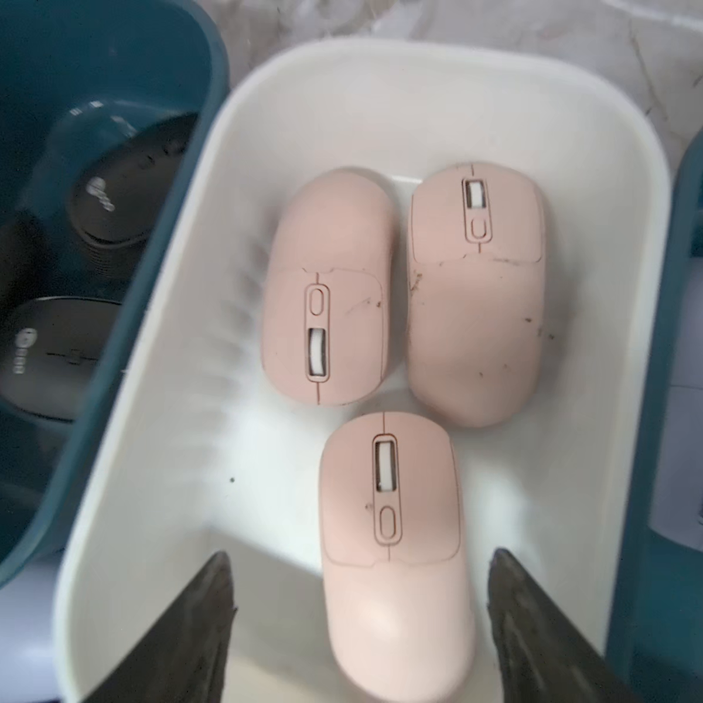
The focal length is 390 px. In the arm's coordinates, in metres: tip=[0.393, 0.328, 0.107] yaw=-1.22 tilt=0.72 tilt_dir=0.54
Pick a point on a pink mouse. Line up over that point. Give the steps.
Pink mouse: pixel (392, 525)
Going straight down, the gripper lands at: (386, 535)
Gap right in the picture ≈ 0.002 m
Gap up in the picture ≈ 0.003 m
Picture right, in the arm's axes = (cos(yaw), sin(yaw)) = (cos(-1.22), sin(-1.22)) = (0.344, -0.939)
Picture up, in the arm's axes = (-sin(yaw), cos(yaw)) = (0.939, 0.344)
Move = gap right × picture right + gap up × picture up = 0.002 × (0.344, -0.939) + 0.003 × (0.939, 0.344) = (0.004, -0.001) m
Target = tip + move = (0.393, 0.328) + (0.004, -0.001) = (0.397, 0.327) m
Distance to move = √(0.004² + (-0.001)²) = 0.004 m
Already lined up (within 0.02 m)? 0.004 < 0.02, so yes
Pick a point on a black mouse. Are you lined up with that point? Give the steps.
Black mouse: pixel (52, 338)
Going straight down, the gripper lands at: (386, 535)
Gap right in the picture ≈ -0.156 m
Gap up in the picture ≈ 0.075 m
Picture right, in the arm's axes = (cos(yaw), sin(yaw)) = (cos(-1.22), sin(-1.22)) = (0.344, -0.939)
Picture up, in the arm's axes = (-sin(yaw), cos(yaw)) = (0.939, 0.344)
Move = gap right × picture right + gap up × picture up = -0.156 × (0.344, -0.939) + 0.075 × (0.939, 0.344) = (0.017, 0.172) m
Target = tip + move = (0.393, 0.328) + (0.017, 0.172) = (0.410, 0.500) m
Distance to move = √(0.017² + 0.172²) = 0.173 m
Lined up (within 0.02 m)? 0.173 ≥ 0.02, so no
